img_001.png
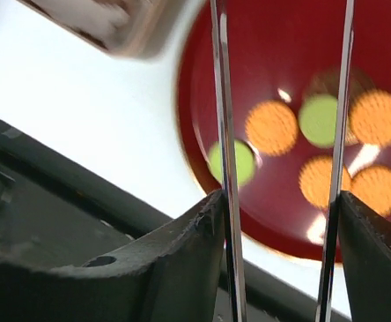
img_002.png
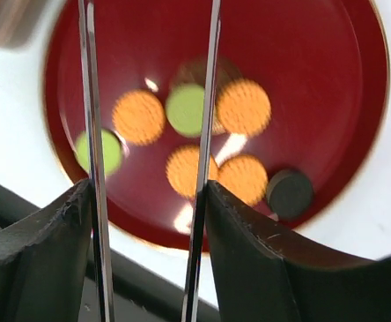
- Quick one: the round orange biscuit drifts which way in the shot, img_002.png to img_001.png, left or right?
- Right.
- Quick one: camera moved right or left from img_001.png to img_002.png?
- Right.
